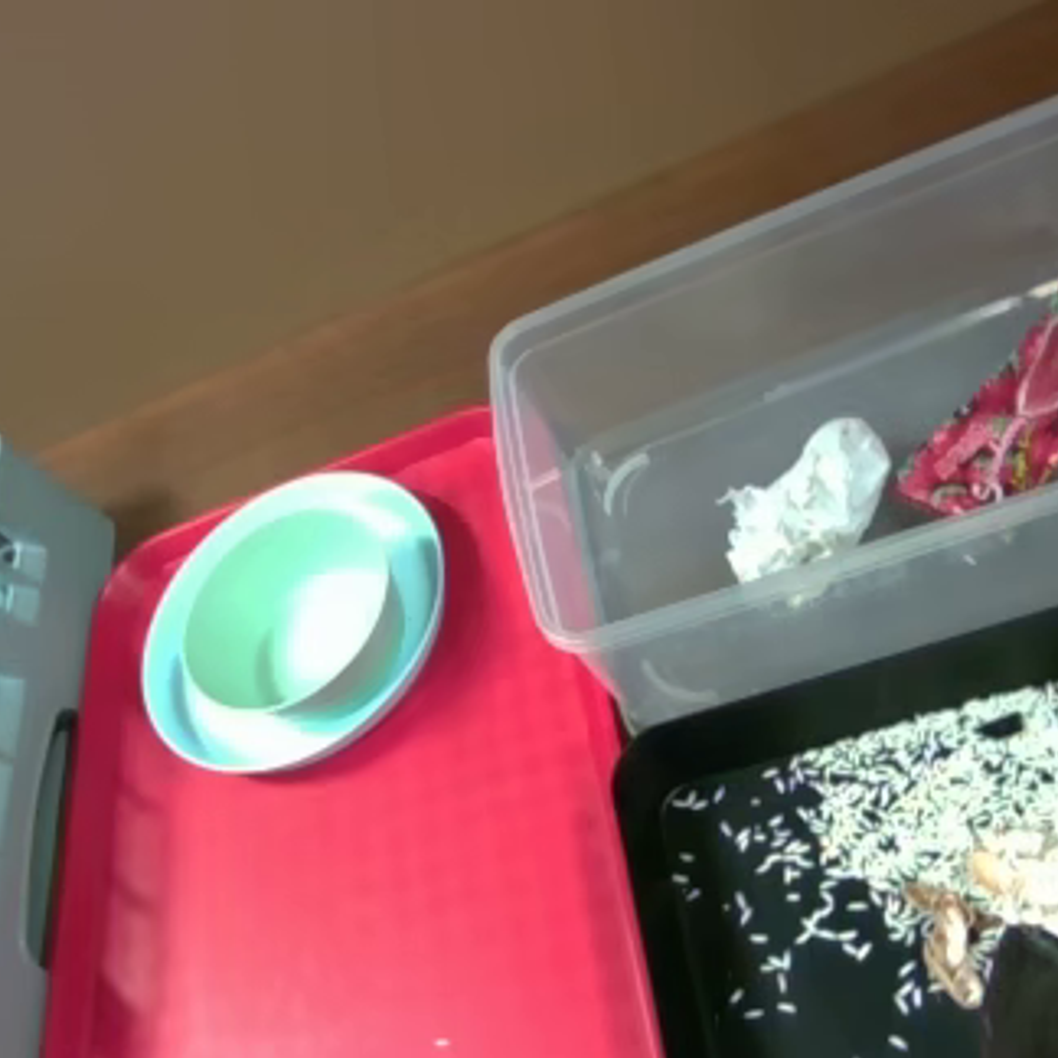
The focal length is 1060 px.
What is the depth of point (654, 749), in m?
0.428
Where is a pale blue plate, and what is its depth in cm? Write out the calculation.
Pixel: (226, 739)
Edges: (172, 750), (419, 503)
Size in pixels = √((419 - 172)² + (750 - 503)²) = 349 px
Physical size ≈ 18.3 cm
Distance from the camera = focal length × physical size / size in pixels = 1060 × 18.3 / 349 = 55.6 cm
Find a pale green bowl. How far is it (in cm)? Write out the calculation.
Pixel: (292, 602)
Edges: (287, 514), (287, 710)
Size in pixels = 710 - 514 = 196 px
Physical size ≈ 10.7 cm
Distance from the camera = focal length × physical size / size in pixels = 1060 × 10.7 / 196 = 57.9 cm
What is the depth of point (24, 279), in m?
0.689
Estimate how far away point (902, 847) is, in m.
0.399
